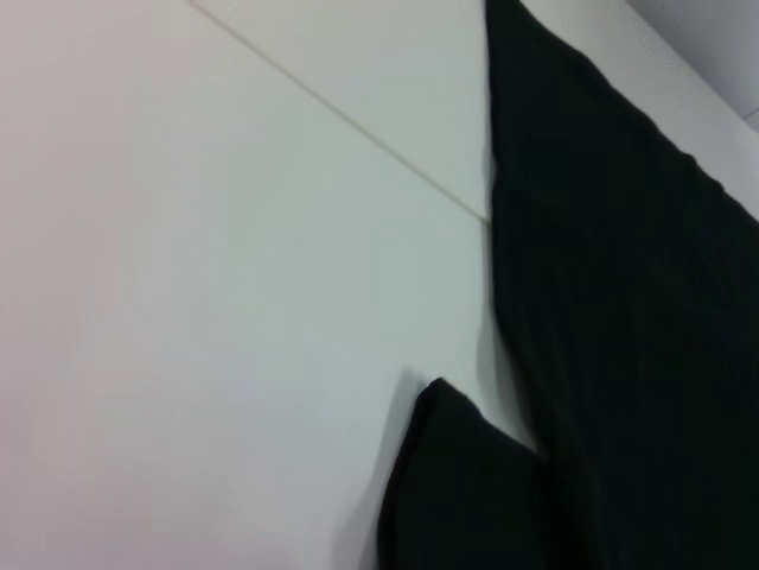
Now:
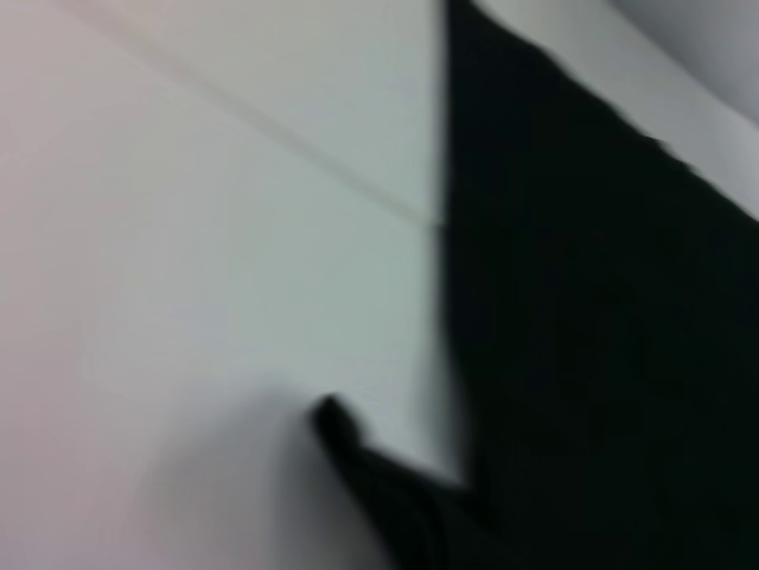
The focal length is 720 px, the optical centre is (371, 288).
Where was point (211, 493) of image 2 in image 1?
[296, 439]
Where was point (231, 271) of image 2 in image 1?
[317, 234]
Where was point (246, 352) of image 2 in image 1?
[328, 312]
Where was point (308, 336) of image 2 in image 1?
[383, 305]
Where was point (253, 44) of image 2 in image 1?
[341, 21]
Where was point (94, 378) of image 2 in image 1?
[197, 318]
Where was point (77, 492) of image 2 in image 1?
[180, 421]
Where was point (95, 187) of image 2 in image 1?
[200, 139]
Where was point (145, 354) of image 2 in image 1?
[241, 302]
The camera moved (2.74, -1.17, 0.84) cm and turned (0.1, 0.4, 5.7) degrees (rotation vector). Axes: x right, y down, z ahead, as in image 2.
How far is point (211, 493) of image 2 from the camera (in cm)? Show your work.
In image 1: (296, 439)
Lens distortion: small
Corrected for the turn = (296, 439) rotated by (-0.1, -0.4, -5.7) degrees = (306, 447)
Disparity in x = 306 − 211 = 95 px
Pixels from centre = 306 − 371 = -65 px
Depth = (focal length × move right − pixels from centre × move ahead) / disparity = (720 × 2.74 − (-65) × 0.84) / 95 = (1972.8 − (-54.6)) / 95 = 2027.4 / 95 = 21.3 cm
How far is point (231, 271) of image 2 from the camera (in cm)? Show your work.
In image 1: (317, 234)
Lens distortion: small
Corrected for the turn = (317, 234) rotated by (-0.1, -0.4, -5.7) degrees = (307, 241)
Disparity in x = 307 − 231 = 76 px
Pixels from centre = 307 − 371 = -64 px
Depth = (focal length × move right − pixels from centre × move ahead) / disparity = (720 × 2.74 − (-64) × 0.84) / 76 = (1972.8 − (-53.76)) / 76 = 2026.56 / 76 = 26.7 cm
